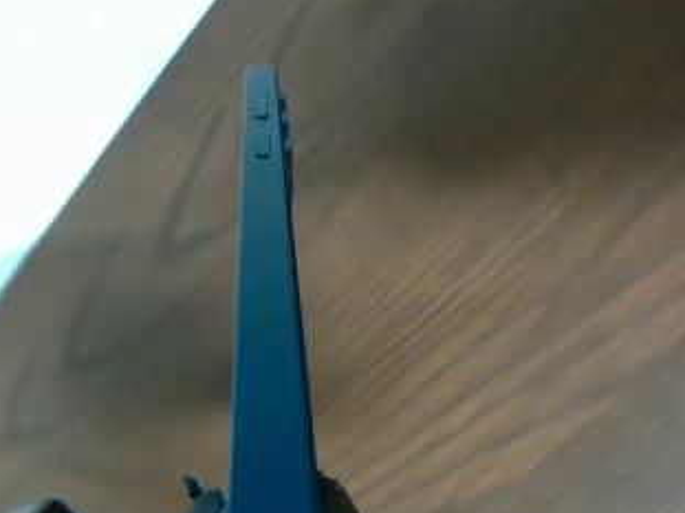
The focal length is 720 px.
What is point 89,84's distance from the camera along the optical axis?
0.463 meters

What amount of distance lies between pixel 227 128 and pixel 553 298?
231 millimetres

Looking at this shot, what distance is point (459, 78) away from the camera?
39.5 cm

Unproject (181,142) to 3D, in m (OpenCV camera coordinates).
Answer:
(-0.110, -0.078, 0.482)

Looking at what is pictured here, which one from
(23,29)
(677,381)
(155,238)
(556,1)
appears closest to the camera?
(677,381)

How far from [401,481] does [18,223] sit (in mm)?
330

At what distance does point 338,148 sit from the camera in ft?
1.388

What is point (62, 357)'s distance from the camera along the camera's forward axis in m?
0.503

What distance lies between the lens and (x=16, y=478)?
506 millimetres

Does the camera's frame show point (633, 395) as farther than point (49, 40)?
No

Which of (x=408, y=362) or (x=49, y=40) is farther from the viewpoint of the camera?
(x=49, y=40)

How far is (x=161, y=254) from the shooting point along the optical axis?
0.474 meters

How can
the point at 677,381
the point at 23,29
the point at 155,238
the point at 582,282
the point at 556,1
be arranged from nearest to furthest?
the point at 677,381 → the point at 582,282 → the point at 556,1 → the point at 23,29 → the point at 155,238

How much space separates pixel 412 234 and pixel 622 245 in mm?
102

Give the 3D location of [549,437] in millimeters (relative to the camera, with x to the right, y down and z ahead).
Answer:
(95, 84, 340)

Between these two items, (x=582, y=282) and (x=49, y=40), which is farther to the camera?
(x=49, y=40)

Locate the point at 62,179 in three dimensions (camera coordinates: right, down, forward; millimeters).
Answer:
(-203, -56, 501)

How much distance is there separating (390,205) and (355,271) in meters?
0.041

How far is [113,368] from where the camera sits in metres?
0.477

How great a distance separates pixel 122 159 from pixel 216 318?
0.151m

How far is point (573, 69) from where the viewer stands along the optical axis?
0.367 meters

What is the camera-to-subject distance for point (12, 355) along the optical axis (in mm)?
531

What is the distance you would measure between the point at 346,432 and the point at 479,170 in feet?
0.508
